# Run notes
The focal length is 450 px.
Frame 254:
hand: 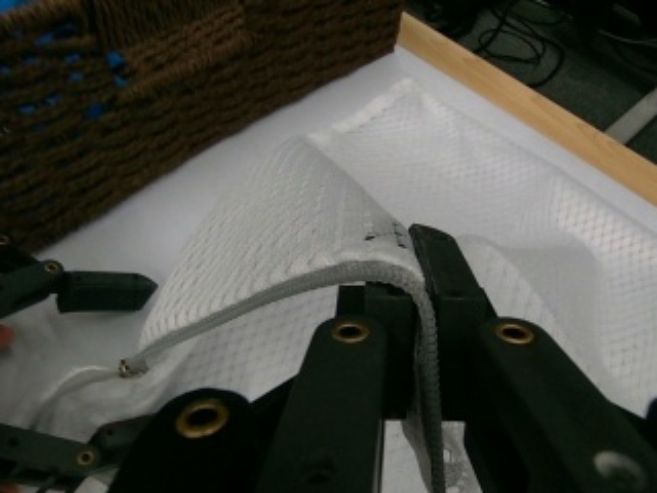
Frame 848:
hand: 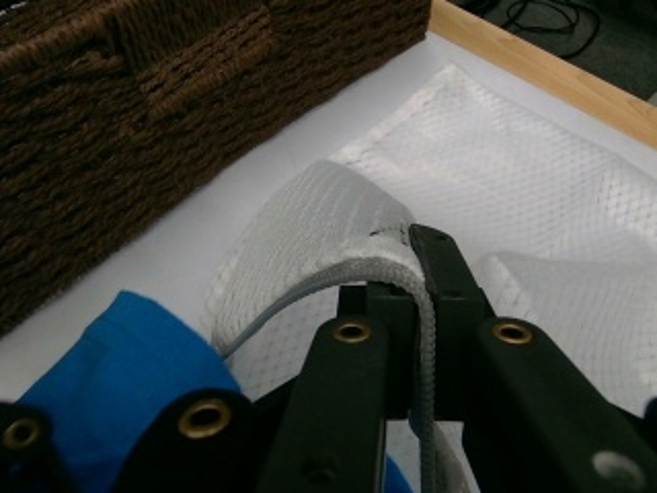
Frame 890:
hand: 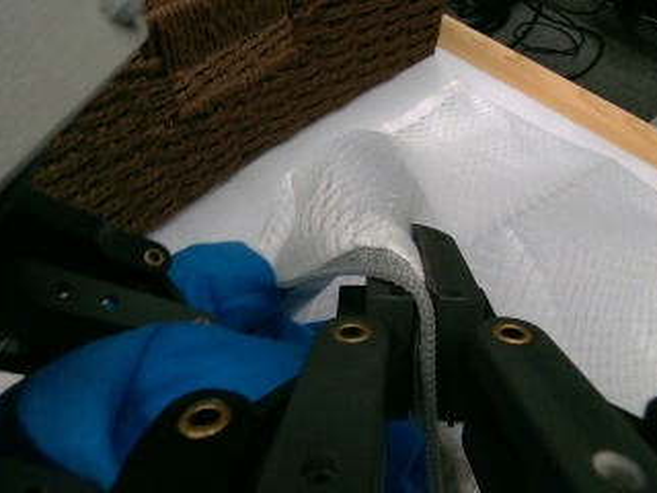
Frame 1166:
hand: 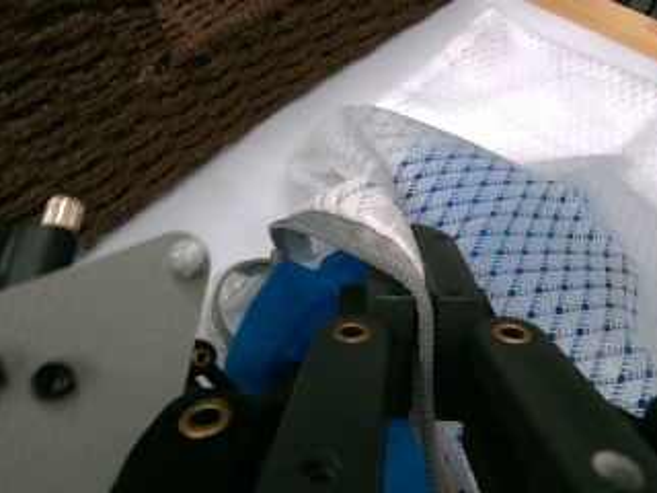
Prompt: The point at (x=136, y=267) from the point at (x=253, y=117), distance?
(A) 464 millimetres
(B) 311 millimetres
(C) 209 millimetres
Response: (C)

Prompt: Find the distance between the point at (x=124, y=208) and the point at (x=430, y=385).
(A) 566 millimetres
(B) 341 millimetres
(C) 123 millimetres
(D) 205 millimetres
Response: (D)

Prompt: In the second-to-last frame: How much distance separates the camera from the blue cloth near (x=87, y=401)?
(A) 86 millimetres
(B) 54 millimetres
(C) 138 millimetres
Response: (A)

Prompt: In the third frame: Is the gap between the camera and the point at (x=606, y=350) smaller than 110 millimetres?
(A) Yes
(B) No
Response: (B)

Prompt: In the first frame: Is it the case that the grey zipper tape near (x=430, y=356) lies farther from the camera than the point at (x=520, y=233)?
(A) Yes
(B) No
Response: (B)

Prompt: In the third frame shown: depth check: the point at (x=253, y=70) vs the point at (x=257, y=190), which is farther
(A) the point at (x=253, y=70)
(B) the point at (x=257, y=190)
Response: (B)

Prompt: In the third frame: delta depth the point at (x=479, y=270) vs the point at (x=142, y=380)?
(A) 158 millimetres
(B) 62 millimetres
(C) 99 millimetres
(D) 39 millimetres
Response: (A)

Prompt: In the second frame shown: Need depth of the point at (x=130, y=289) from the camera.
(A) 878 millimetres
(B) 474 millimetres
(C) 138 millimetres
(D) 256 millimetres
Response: (D)

